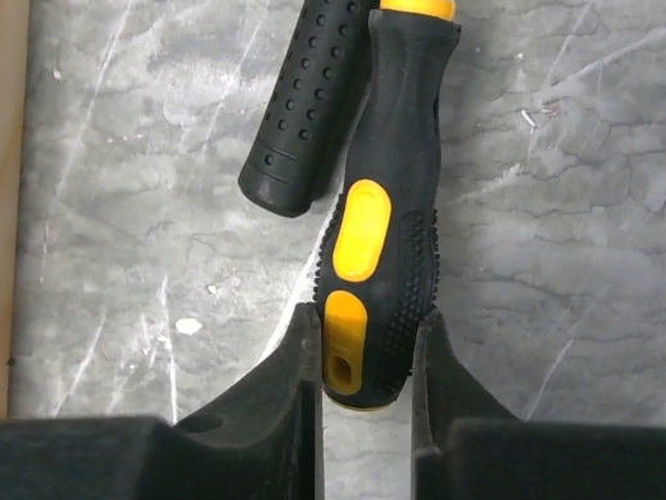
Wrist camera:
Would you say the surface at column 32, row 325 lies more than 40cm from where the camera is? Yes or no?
No.
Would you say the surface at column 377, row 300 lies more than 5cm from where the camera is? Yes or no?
Yes.
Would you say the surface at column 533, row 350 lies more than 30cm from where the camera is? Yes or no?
No.
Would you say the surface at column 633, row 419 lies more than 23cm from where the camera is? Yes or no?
No.
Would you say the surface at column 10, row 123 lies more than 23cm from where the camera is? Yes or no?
No.
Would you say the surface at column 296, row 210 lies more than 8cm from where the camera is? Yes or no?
Yes.
